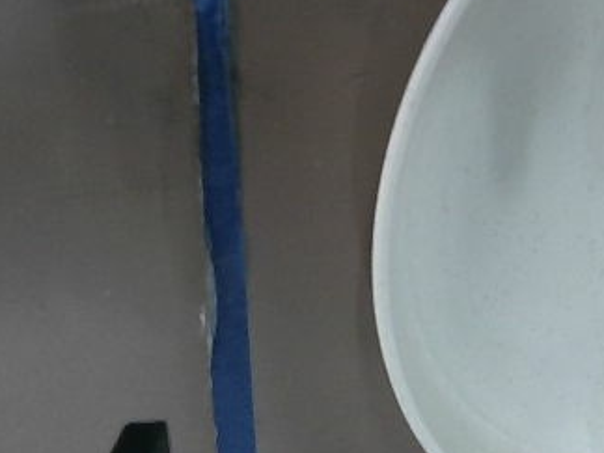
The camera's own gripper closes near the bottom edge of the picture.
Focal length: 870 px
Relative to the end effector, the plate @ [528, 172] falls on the right.
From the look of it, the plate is 8 inches from the camera.
